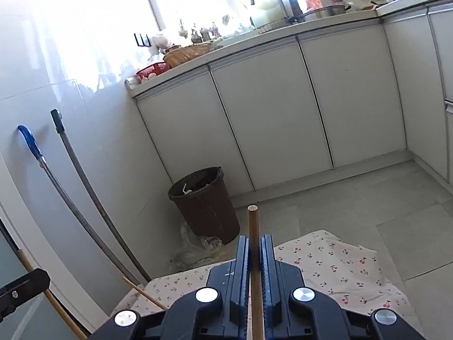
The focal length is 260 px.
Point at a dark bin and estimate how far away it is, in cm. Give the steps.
Position in the image: (207, 208)
Edge pixels: (183, 216), (231, 201)
Apparent size = sqrt((231 - 183)**2 + (216 - 201)**2) = 50 px
Actual size ~ 21.3 cm
Depth = focal length * actual size / apparent size = 260 * 21.3 / 50 = 110.8 cm
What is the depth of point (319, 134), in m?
1.153
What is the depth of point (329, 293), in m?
0.421
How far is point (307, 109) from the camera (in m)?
1.106
